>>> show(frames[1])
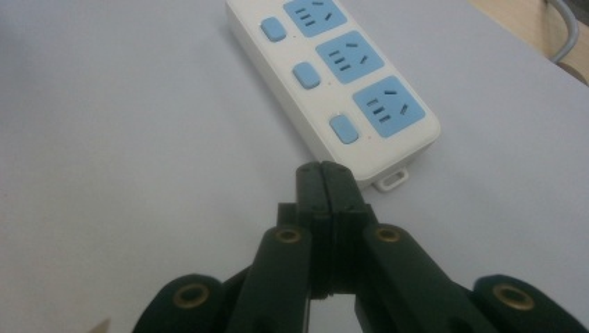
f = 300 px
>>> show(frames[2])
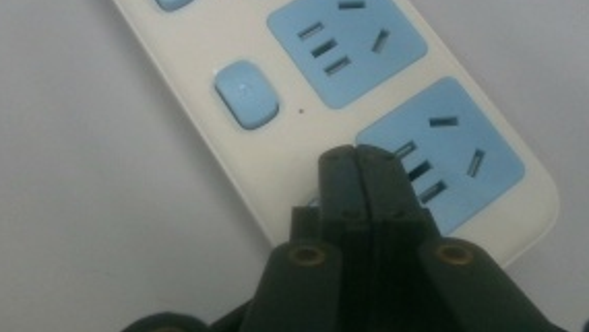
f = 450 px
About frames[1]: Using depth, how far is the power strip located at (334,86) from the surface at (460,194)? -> About 109 mm, straight-line.
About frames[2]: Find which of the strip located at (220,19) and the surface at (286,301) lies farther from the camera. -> the strip located at (220,19)
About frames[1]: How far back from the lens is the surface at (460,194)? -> It's roughly 197 mm from the lens.
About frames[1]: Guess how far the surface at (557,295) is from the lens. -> Maybe 178 mm.
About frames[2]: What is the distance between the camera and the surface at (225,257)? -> It's 139 mm away.
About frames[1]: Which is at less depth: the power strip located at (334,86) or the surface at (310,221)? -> Closer: the surface at (310,221)
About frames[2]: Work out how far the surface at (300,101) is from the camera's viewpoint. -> About 119 mm from the camera.
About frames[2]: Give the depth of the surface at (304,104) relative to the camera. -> 119 mm.
